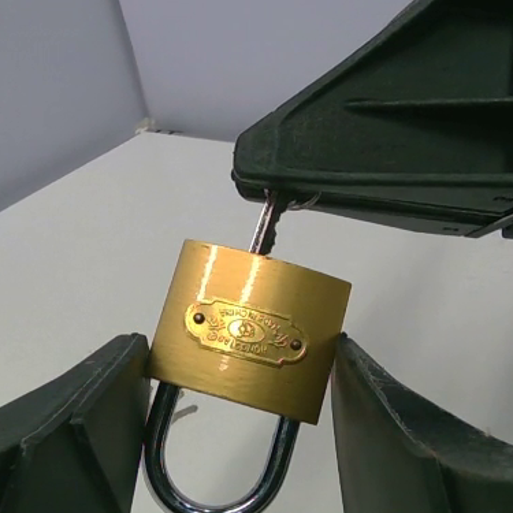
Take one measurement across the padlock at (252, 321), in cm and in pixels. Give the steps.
Actual size ~ 3.6 cm
Edges: (230, 399), (270, 259)
Apparent size = sqrt((270 - 230)**2 + (399 - 259)**2) = 146 px
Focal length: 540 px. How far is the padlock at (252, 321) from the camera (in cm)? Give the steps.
Distance = focal length * actual size / apparent size = 540 * 3.6 / 146 = 13.3 cm
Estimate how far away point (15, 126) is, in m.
0.719
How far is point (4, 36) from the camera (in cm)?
67.4
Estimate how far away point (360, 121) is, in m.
0.145
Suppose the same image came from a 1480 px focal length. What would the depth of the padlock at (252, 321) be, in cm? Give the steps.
Distance = focal length * actual size / apparent size = 1480 * 3.6 / 146 = 36.5 cm
